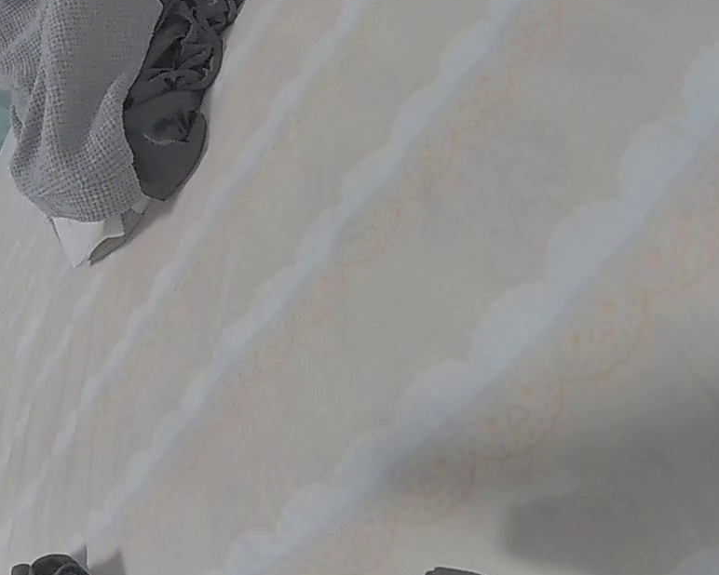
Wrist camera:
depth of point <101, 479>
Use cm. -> 22.5 centimetres.
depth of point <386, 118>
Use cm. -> 18.2 centimetres.
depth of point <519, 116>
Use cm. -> 15.0 centimetres.
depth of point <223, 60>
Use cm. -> 28.6 centimetres.
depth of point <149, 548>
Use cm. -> 18.5 centimetres.
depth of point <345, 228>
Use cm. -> 17.9 centimetres.
